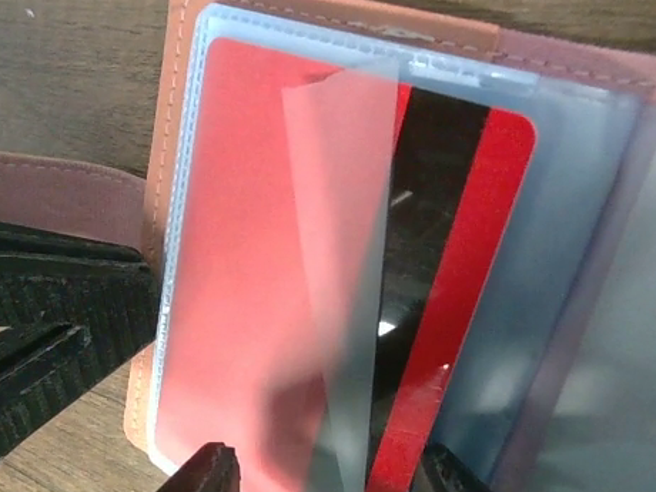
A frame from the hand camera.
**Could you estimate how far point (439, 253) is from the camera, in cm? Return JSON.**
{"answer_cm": 7.9}

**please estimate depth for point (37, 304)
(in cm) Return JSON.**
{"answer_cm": 9.0}

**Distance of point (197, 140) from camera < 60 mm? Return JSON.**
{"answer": false}

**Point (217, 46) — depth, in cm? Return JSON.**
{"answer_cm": 9.0}

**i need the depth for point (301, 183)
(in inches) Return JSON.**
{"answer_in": 3.4}

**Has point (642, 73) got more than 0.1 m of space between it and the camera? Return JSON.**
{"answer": false}

